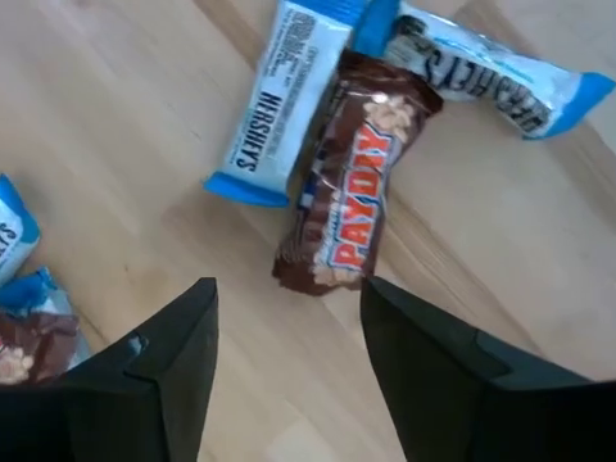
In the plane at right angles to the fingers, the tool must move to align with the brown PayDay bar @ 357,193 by 2.5 centimetres right and 1.4 centimetres up.
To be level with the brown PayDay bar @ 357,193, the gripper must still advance 5.3 centimetres.
